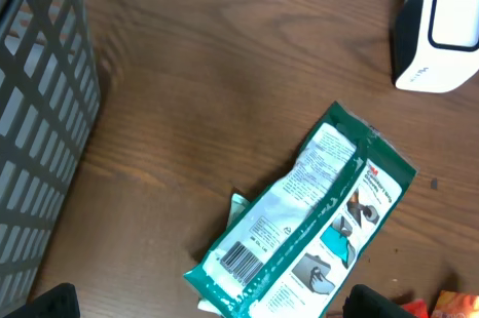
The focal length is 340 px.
which way do i move the gripper sideways to get away from the barcode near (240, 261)?
left
State which side of the image the orange packet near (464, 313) should be moved toward to align with the gripper.
left
To reach the orange packet in this image, which way should the barcode go vertically?
down
